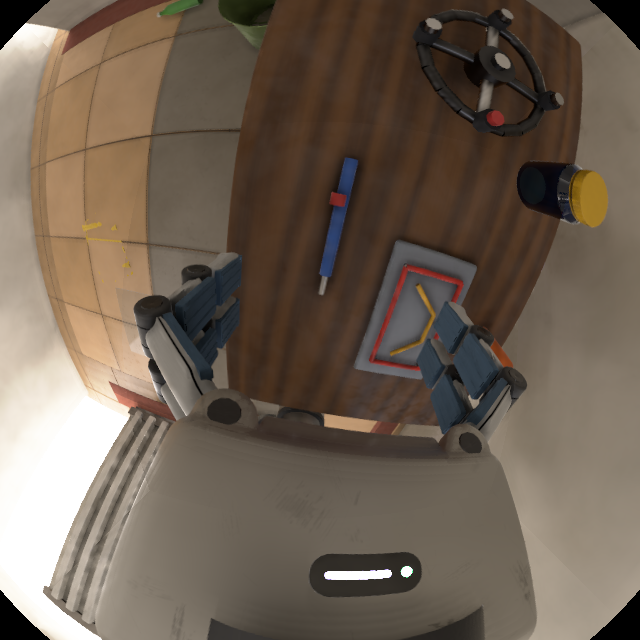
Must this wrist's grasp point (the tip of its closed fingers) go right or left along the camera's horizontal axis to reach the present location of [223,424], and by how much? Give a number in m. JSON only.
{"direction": "left", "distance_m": 0.031}

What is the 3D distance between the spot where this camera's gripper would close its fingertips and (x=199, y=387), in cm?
10.1

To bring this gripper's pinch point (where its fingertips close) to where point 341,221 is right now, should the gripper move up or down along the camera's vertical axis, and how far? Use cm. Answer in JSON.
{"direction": "up", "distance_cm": 11.3}

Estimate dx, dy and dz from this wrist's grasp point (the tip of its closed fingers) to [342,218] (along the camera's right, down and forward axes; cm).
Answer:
(1.6, -11.6, 13.5)

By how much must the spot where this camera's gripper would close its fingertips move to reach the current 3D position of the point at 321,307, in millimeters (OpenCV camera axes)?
(-9, -13, 216)

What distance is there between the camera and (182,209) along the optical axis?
1030 mm

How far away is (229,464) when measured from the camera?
0.126 ft

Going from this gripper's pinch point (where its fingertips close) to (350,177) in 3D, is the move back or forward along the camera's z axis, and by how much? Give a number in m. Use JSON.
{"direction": "forward", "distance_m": 0.108}

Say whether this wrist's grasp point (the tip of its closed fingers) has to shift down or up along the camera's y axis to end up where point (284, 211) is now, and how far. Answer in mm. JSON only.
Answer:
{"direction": "up", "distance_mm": 132}

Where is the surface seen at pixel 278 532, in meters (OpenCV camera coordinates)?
(-0.007, 0.034, 0.030)

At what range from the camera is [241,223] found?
1.005ft

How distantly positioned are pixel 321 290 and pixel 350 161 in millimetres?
170

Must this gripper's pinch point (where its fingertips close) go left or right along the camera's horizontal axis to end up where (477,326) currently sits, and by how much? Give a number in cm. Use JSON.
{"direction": "right", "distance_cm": 7.2}

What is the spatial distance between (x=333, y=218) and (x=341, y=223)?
0.01m

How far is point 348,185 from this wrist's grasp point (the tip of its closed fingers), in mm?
189

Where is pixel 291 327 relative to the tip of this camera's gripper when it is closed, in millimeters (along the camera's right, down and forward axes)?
(-55, 16, 238)

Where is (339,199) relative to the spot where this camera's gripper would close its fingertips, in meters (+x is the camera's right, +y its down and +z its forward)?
(0.011, -0.132, 0.116)

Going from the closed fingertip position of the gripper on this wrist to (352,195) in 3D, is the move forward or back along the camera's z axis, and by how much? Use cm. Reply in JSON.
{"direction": "forward", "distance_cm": 13.2}

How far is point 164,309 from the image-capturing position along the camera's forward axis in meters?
0.08
